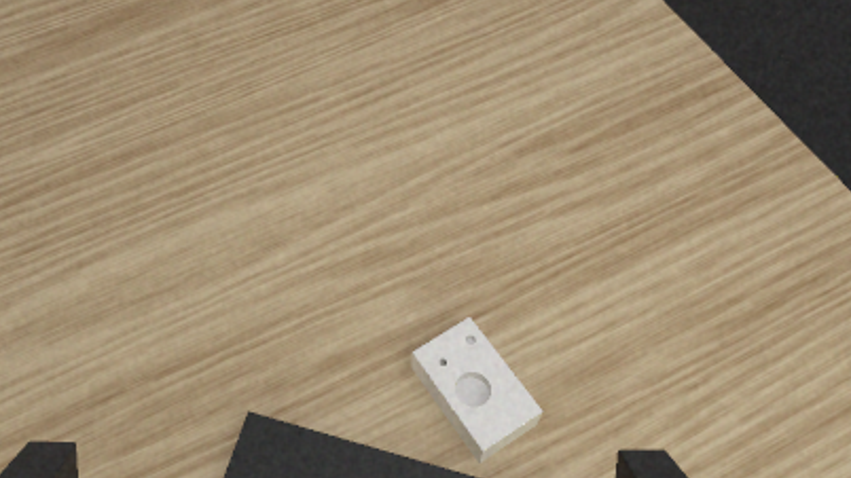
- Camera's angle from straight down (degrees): 30
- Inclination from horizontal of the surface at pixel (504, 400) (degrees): 0
